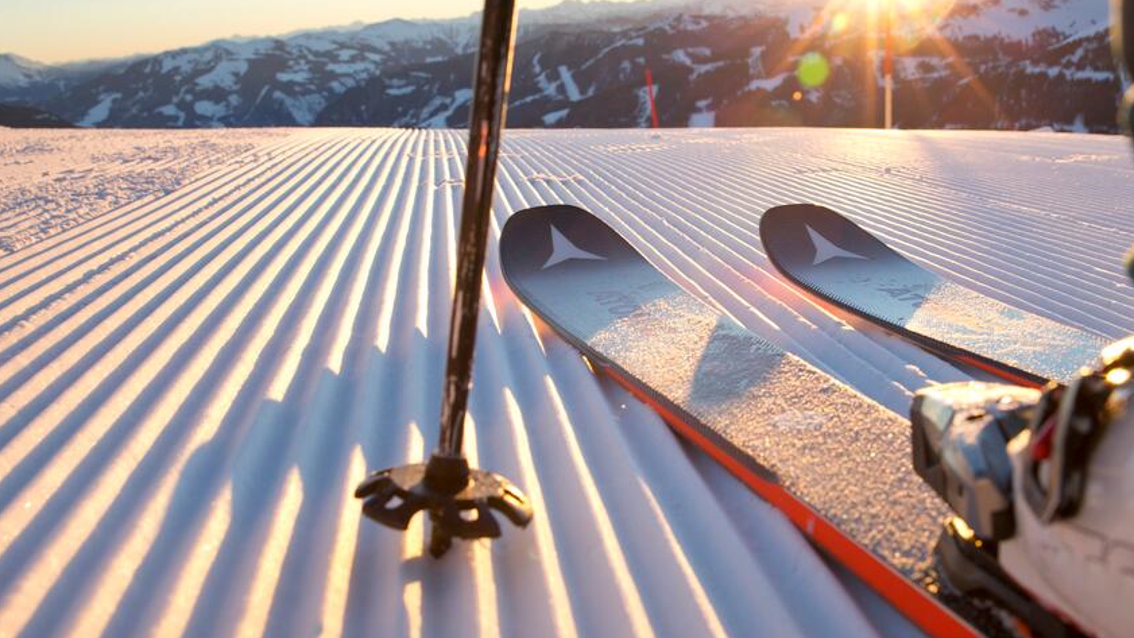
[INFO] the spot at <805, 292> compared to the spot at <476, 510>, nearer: the spot at <476, 510>
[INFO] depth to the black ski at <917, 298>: 0.740 m
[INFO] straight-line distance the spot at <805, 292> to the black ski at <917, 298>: 0.092 m
